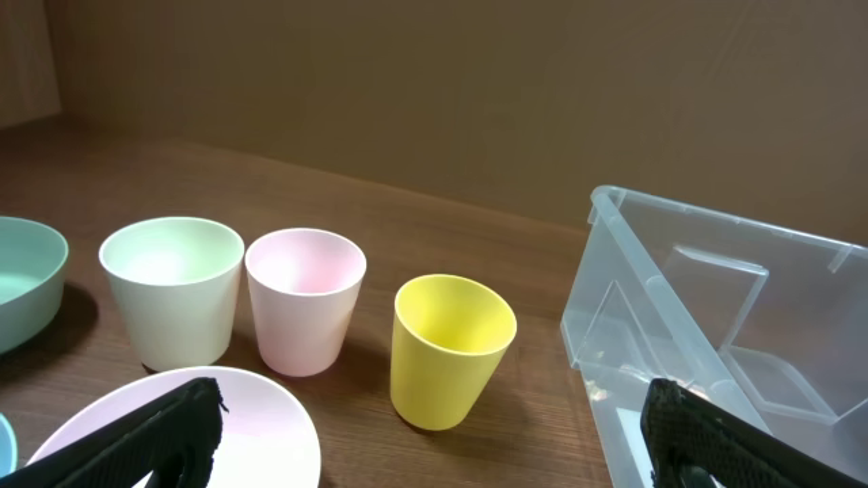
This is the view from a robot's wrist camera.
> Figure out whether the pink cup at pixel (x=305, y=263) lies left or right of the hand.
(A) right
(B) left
B
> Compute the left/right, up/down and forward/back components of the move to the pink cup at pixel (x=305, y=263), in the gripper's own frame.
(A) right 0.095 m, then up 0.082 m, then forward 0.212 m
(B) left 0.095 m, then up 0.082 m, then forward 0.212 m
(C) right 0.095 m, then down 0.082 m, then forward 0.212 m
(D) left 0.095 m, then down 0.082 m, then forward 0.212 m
D
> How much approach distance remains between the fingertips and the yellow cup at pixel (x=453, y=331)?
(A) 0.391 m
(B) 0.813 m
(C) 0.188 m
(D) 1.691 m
C
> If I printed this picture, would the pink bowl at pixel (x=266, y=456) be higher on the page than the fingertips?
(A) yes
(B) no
B
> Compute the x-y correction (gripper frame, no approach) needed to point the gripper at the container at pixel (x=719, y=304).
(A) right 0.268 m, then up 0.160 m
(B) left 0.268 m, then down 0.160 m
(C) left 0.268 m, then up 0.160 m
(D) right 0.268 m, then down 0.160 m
D
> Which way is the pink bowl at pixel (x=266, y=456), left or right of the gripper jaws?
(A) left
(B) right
A
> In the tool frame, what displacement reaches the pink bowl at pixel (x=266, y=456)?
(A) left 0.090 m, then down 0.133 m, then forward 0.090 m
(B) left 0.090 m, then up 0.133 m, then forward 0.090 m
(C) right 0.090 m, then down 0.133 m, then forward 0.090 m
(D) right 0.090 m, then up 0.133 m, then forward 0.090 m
A
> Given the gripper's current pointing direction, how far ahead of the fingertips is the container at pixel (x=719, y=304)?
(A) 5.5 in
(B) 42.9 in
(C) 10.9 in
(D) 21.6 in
C
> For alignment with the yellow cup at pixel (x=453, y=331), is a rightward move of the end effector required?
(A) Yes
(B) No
A
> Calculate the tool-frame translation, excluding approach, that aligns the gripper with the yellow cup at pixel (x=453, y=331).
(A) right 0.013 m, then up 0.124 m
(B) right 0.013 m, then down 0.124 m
B
